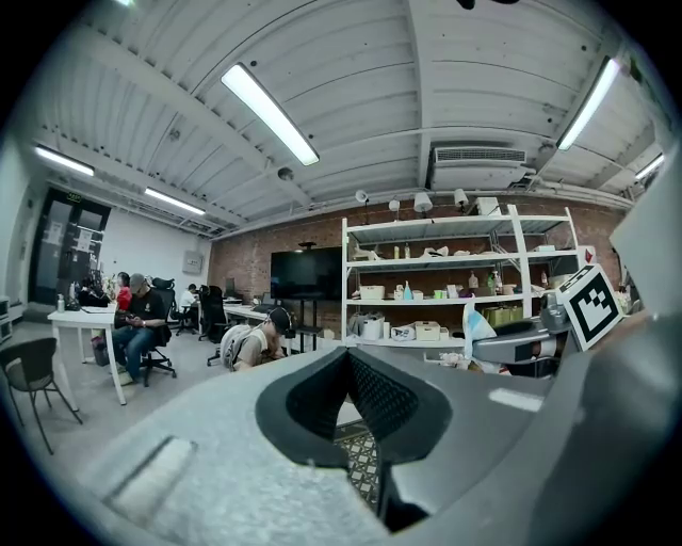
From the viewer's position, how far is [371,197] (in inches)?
93.13

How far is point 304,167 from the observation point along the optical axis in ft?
6.95

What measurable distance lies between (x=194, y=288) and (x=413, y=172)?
5.08m

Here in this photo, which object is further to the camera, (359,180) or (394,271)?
(359,180)

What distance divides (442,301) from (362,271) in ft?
3.81

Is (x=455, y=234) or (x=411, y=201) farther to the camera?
(x=411, y=201)

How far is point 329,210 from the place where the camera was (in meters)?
2.69

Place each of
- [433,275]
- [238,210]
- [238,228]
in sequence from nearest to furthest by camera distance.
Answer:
[433,275] → [238,210] → [238,228]

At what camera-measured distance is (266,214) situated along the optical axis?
3.49 m

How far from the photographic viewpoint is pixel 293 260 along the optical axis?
7.310ft

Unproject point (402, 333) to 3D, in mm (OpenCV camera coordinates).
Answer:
(598, 650, 1518)

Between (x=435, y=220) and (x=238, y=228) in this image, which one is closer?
(x=435, y=220)

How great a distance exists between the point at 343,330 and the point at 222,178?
9.812 feet

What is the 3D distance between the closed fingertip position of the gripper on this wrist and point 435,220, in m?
1.80

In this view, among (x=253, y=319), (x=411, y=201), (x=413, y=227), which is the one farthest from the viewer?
(x=253, y=319)

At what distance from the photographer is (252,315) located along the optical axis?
2.19m

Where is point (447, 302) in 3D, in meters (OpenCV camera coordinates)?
(1.022, 0.327, 1.414)

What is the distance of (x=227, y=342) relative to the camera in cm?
108.1

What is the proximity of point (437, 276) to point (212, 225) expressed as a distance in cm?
504.2

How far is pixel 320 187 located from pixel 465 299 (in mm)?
2654

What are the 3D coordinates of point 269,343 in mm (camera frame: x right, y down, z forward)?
(-580, 585, 1132)

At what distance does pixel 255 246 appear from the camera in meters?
3.28

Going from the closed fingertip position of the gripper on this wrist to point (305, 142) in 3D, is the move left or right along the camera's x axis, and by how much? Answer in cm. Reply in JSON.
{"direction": "left", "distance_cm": 37.1}

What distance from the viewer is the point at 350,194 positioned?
2.81 meters

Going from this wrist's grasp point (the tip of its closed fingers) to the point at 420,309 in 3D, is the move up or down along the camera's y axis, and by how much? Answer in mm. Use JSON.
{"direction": "down", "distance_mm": 487}

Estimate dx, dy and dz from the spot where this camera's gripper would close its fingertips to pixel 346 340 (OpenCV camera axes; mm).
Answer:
(31, 722, 1549)

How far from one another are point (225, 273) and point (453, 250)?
15.745ft
